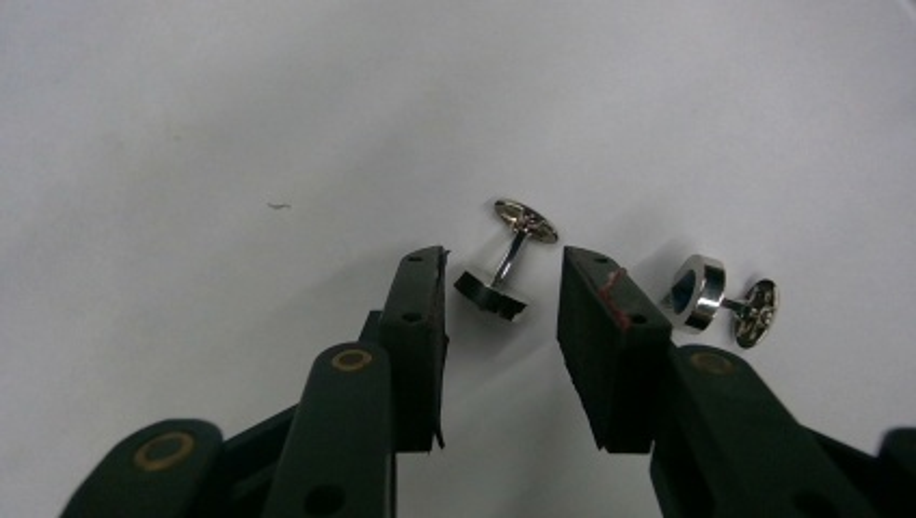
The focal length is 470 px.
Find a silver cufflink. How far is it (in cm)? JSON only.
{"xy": [694, 298], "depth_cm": 10.3}
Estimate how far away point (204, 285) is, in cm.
11.7
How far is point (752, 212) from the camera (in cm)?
11.5
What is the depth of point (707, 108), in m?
0.113
